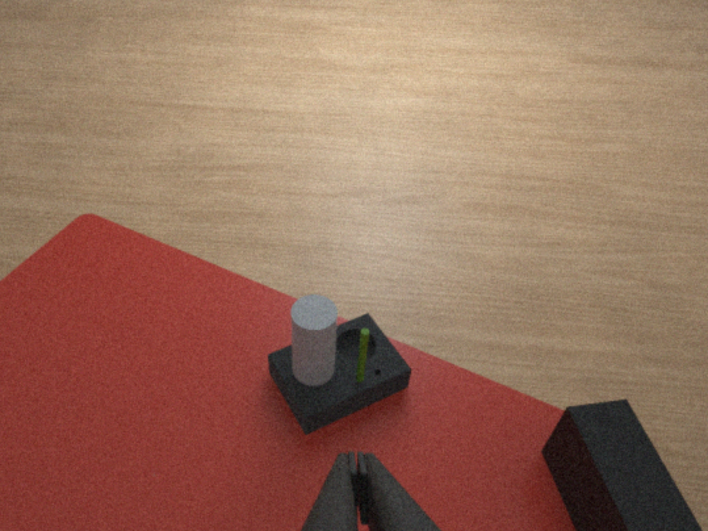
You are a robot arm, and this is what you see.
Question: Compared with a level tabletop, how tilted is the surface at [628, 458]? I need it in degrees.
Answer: ~0 degrees.

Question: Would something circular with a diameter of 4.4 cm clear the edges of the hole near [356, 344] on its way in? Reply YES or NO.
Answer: NO.

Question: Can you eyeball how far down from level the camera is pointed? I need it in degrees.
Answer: ~45 degrees.

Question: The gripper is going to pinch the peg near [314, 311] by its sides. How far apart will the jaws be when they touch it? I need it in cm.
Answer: ~2.9 cm.

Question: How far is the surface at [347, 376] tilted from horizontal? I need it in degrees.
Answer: ~0 degrees.

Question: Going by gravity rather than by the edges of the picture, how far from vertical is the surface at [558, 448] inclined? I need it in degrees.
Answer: ~0 degrees.

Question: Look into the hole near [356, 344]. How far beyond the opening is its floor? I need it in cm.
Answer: ~0.9 cm.

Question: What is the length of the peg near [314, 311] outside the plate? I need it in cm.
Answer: ~6.0 cm.

